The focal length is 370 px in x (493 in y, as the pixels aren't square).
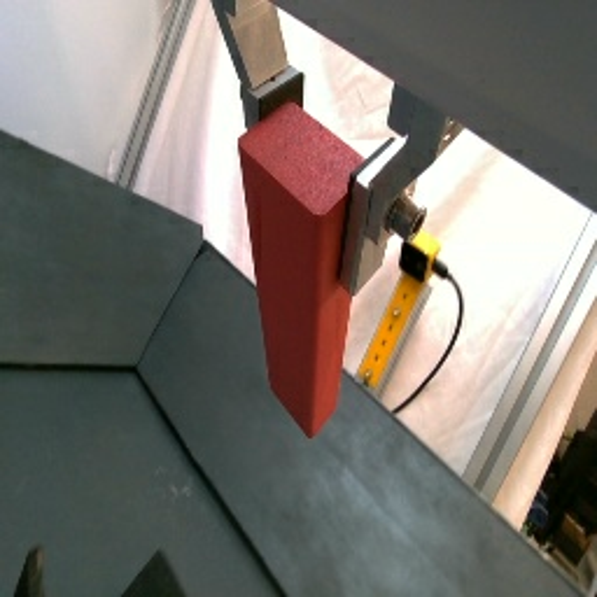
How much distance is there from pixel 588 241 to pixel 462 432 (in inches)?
9.19

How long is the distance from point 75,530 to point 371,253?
0.316 meters

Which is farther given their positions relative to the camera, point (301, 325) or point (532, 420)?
point (532, 420)

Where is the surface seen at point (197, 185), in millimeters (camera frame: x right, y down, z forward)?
(-220, -202, 849)

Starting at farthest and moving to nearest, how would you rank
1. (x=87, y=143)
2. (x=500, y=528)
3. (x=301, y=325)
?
(x=87, y=143) > (x=500, y=528) > (x=301, y=325)

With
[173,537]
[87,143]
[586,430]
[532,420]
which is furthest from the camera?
[586,430]

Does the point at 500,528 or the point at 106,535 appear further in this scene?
the point at 500,528

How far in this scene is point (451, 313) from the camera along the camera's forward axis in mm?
538

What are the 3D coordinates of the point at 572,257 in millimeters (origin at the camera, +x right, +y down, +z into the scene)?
(335, -39, 431)

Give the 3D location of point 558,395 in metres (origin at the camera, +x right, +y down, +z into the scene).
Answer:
(0.324, 0.086, 0.438)

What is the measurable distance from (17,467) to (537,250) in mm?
610

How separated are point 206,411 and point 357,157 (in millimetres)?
406

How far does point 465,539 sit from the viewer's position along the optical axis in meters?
0.378

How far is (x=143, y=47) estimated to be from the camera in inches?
37.01

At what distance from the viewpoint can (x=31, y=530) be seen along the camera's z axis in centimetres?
28.5

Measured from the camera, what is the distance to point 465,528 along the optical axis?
1.259 ft

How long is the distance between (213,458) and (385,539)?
8.15 inches

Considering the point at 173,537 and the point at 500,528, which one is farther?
the point at 500,528

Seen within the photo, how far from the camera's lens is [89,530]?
31.0 cm

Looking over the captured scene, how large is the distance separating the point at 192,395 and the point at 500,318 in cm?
42.5

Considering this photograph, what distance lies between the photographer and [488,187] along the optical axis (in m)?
0.526

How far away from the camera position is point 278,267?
0.147 metres

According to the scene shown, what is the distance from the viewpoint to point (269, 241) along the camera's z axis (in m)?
0.143
